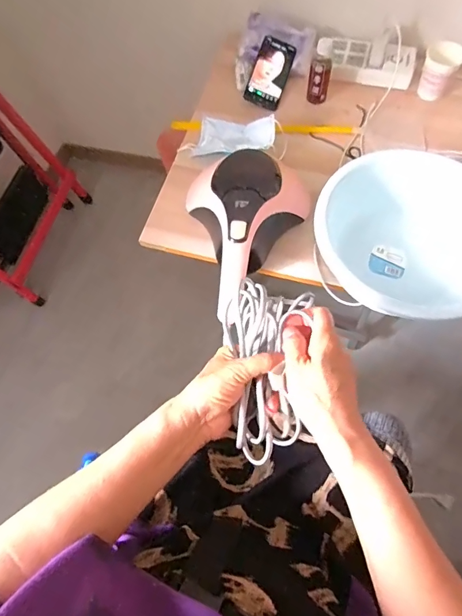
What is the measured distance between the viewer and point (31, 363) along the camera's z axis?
122.4cm

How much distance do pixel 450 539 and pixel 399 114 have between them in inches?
45.78

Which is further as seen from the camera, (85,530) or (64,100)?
(64,100)

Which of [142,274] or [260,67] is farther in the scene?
[142,274]

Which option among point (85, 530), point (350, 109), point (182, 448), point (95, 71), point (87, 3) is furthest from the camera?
point (95, 71)

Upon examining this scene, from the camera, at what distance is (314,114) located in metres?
0.835

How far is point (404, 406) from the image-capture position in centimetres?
115.2

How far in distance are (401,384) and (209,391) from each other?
3.139ft

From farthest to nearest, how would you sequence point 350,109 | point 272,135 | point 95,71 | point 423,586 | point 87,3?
1. point 95,71
2. point 87,3
3. point 350,109
4. point 272,135
5. point 423,586

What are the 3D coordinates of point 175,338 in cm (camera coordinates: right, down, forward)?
(-17.7, 9.6, 124.5)

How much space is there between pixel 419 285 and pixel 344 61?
54.3 centimetres

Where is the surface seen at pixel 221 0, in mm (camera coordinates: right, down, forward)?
(-30, -963, 1228)

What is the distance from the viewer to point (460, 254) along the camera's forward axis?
1.953ft

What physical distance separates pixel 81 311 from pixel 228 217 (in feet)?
2.839

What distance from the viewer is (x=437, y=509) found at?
1.167 m

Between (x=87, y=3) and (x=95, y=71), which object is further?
(x=95, y=71)

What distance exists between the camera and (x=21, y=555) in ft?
0.989

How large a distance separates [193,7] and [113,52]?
285 mm

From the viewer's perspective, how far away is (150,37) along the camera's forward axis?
1.236 metres

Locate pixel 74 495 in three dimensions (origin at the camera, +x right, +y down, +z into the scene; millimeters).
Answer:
(-133, 159, 333)

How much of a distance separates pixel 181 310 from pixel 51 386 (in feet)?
1.527

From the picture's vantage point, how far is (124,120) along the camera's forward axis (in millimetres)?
1445

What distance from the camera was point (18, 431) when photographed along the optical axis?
1174mm
